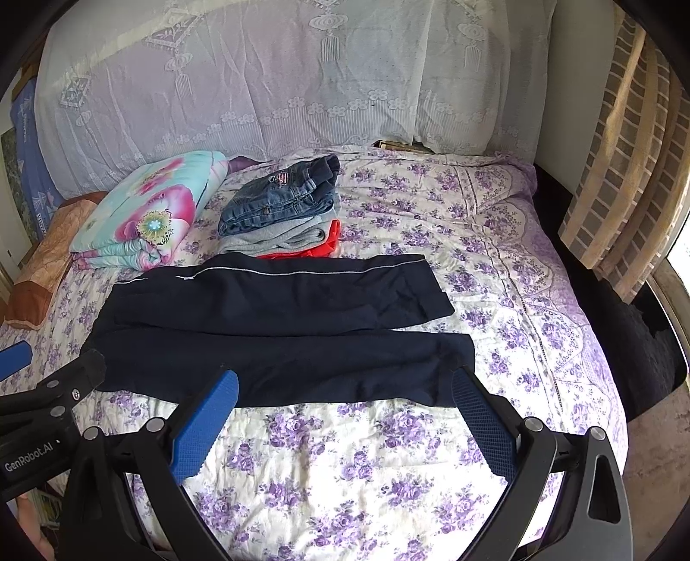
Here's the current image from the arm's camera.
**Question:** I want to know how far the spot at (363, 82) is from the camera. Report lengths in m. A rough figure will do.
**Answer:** ~0.53 metres

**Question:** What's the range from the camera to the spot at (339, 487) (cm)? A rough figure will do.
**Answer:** ~27 centimetres

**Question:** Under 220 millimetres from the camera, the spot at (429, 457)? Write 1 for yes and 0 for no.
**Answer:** 0

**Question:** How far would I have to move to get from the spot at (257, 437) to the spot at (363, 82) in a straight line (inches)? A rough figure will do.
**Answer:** ~31 inches

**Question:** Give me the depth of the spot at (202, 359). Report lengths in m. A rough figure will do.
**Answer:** ~0.36 metres

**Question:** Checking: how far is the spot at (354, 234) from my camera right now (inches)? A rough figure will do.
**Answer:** ~24 inches

